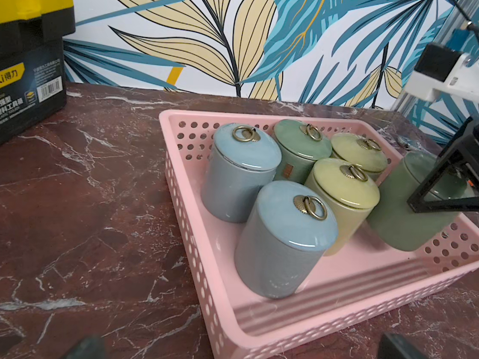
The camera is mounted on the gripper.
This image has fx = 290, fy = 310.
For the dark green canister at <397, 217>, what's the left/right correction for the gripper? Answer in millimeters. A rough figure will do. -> 176 mm right.
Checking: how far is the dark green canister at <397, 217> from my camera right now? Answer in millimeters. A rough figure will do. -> About 323 mm.
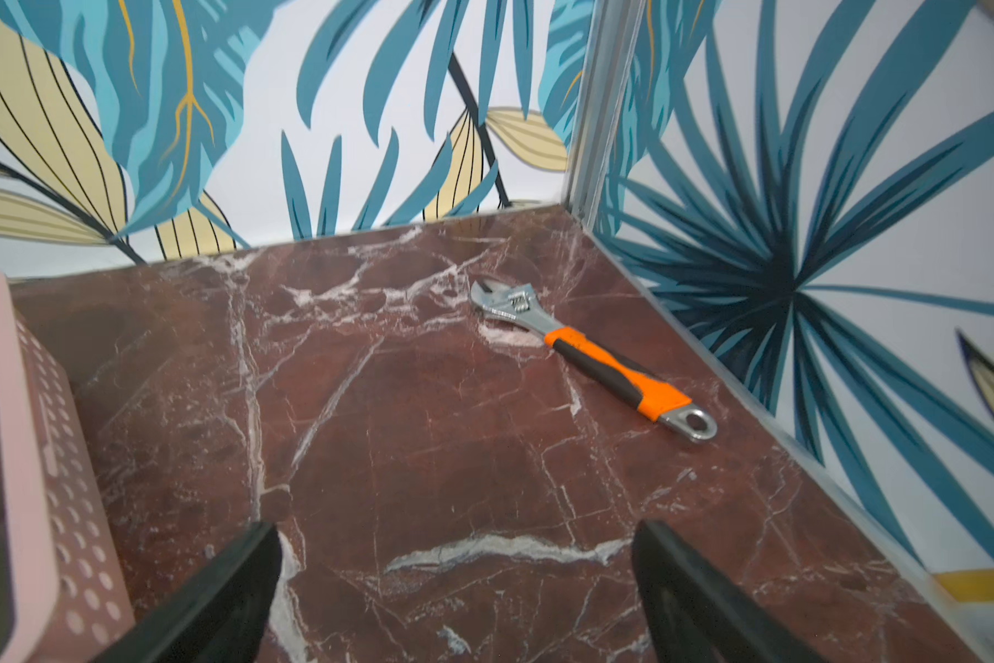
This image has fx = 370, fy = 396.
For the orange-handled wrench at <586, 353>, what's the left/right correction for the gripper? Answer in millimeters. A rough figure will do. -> 97 mm right.
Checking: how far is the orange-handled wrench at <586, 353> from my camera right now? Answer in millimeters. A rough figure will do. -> About 277 mm.
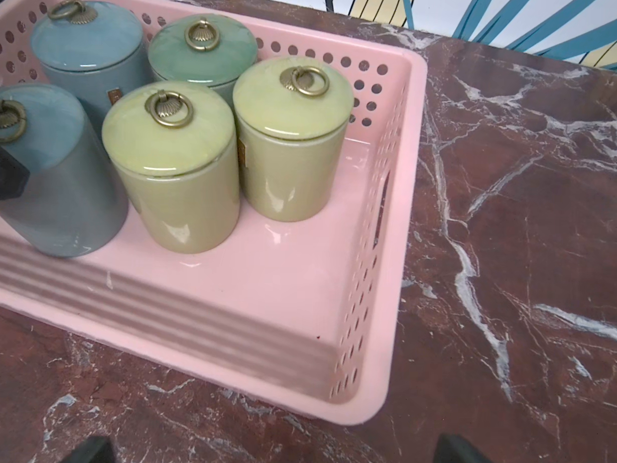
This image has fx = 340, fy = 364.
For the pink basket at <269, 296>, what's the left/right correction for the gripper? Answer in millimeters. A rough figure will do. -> 4 mm left.
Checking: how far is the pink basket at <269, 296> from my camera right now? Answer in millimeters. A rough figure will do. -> About 251 mm.
